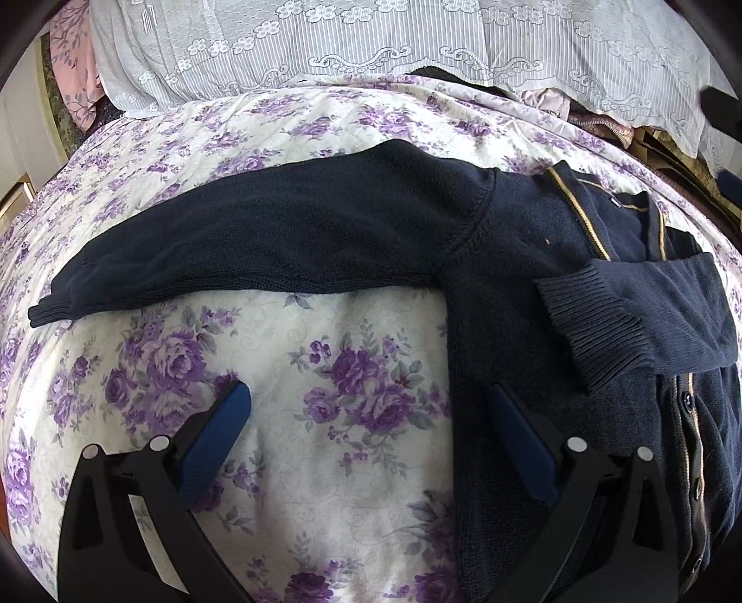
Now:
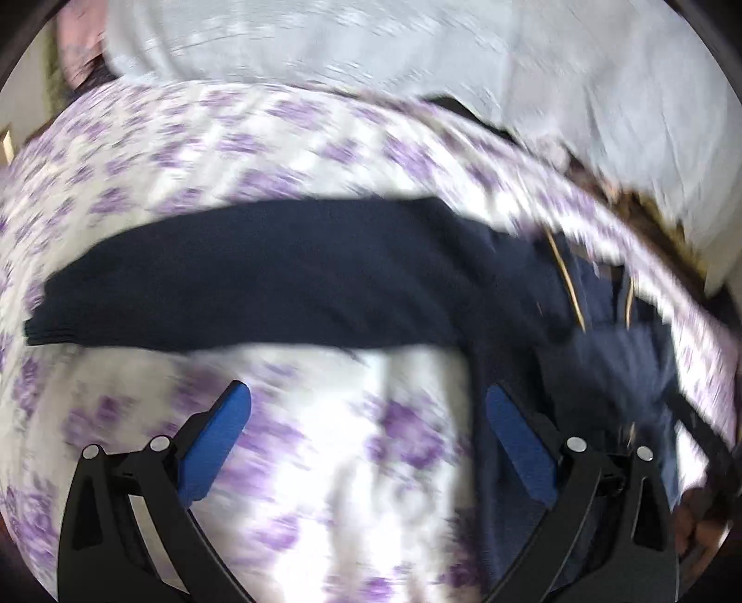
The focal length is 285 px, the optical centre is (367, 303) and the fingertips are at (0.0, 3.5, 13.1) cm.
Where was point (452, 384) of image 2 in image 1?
[426, 326]
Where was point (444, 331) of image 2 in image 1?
[417, 270]
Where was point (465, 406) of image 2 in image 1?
[443, 352]
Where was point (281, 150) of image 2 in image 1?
[257, 137]
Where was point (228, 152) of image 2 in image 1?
[211, 149]
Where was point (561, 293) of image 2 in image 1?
[572, 224]
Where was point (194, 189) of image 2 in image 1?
[178, 184]
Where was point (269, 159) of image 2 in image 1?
[245, 147]
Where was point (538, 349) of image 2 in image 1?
[541, 283]
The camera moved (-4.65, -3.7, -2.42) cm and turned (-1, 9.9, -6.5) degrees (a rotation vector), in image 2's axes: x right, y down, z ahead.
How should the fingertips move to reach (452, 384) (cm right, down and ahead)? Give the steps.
In image 1: (426, 326)
Lens distortion: small
Corrected for the turn = (426, 326) rotated by (1, -9.9, 6.5) degrees = (373, 324)
Parallax in x = 373 - 452 = -79 px
Pixels from centre = 373 - 367 = 6 px
Depth = (focal length · move right - pixels from centre · move ahead) / parallax = (285 · (-4.65) - 6 · (-2.42)) / (-79) = (-1325.25 - (-14.52)) / (-79) = -1310.73 / (-79) = 16.6 cm
Right of the camera ≈ 5.3 cm
Down from the camera ≈ 5.0 cm
Offset = (right, down, depth) - fingertips = (5.3, 5.0, 16.6) - (0.0, 3.5, 13.1) = (5.3, 1.5, 3.5) cm
Between the fingers? no
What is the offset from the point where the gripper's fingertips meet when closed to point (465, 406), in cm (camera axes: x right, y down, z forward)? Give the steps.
In image 1: (443, 352)
Lens distortion: too large to triangulate
Estimated depth ≈ 15.2 cm
Right of the camera ≈ 5.7 cm
Down from the camera ≈ 6.0 cm
Offset = (right, down, depth) - fingertips = (5.7, 6.0, 15.2) - (0.0, 3.5, 13.1) = (5.7, 2.5, 2.1) cm
Between the fingers? no
